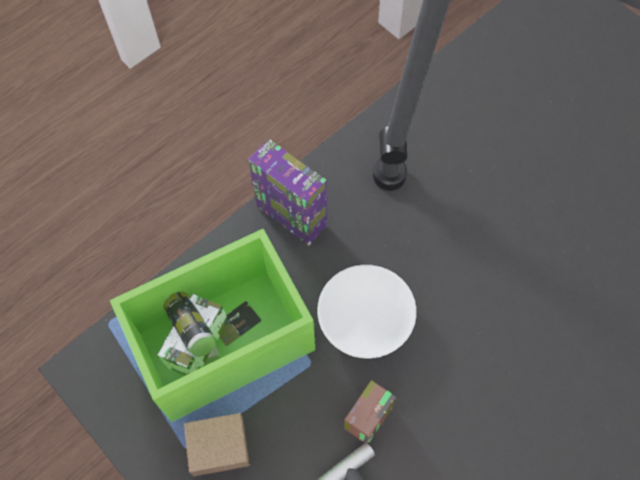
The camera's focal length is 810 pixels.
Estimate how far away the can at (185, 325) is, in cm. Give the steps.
True span ≈ 5.0 cm
Endpoints: (176, 331), (201, 316)
Apparent span = √((201 − 176)² + (331 − 316)²) = 29 px
Depth = focal length × true span / apparent span = 810 × 5.0 / 29 = 139.7 cm
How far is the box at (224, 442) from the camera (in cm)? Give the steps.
True span ≈ 10.4 cm
Endpoints: (187, 449), (245, 439)
Apparent span = √((245 − 187)² + (449 − 439)²) = 59 px
Depth = focal length × true span / apparent span = 810 × 10.4 / 59 = 142.8 cm
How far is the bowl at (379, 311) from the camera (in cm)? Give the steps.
True span ≈ 18.5 cm
Endpoints: (318, 311), (415, 311)
Apparent span = 415 − 318 = 97 px
Depth = focal length × true span / apparent span = 810 × 18.5 / 97 = 154.5 cm
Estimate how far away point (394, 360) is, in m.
1.546
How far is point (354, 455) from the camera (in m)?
1.446
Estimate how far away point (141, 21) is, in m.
2.721
